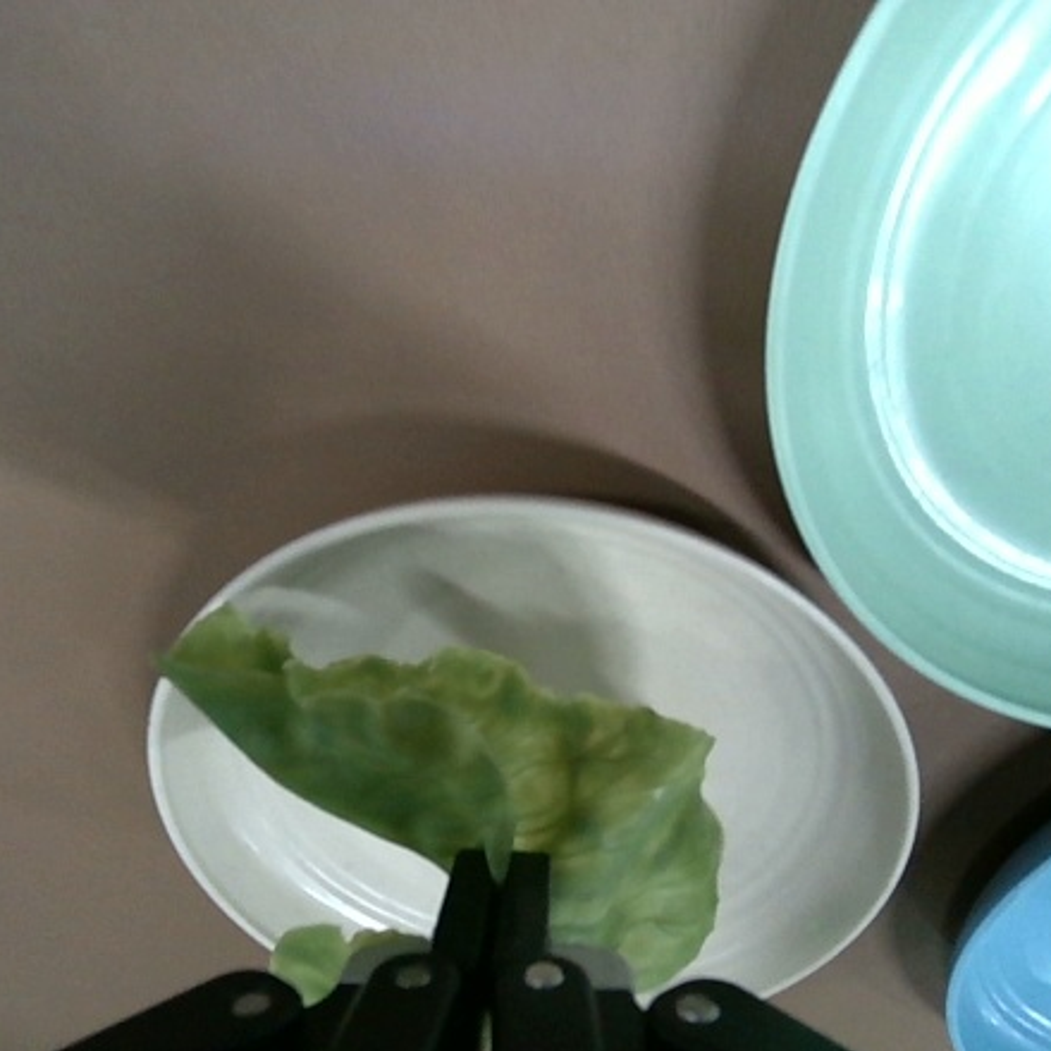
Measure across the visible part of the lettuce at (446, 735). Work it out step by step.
Actual span ≈ 10.6 cm
Opposite edges: (219, 609), (714, 884)
Apparent span = √((714 - 219)² + (884 - 609)²) = 566 px
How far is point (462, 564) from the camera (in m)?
0.214
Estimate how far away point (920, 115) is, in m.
0.154
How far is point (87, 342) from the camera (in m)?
0.202
